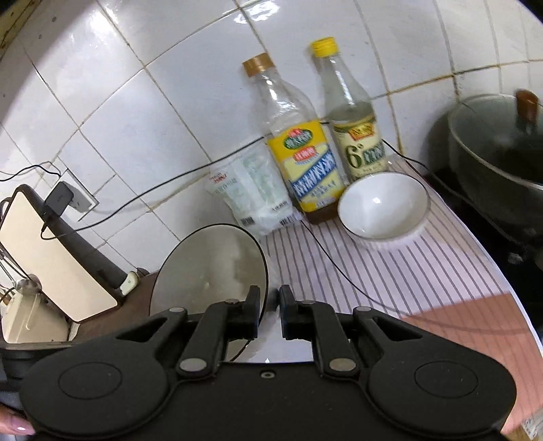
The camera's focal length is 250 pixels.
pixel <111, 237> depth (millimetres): 453
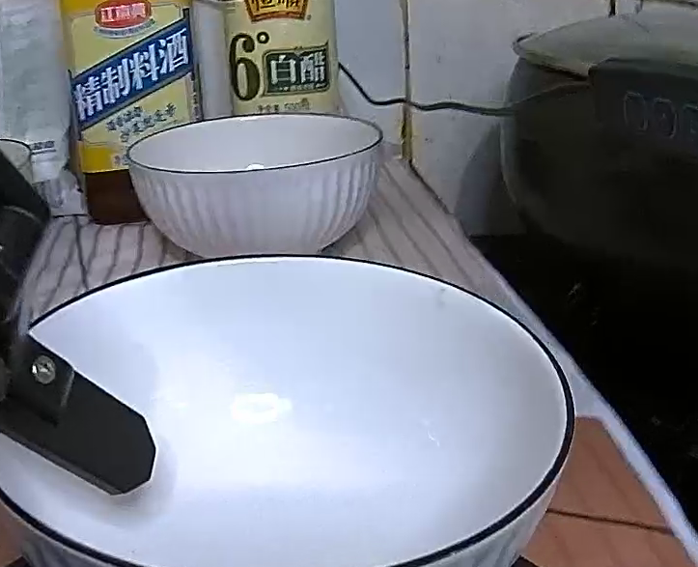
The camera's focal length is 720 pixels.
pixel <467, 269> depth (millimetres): 335
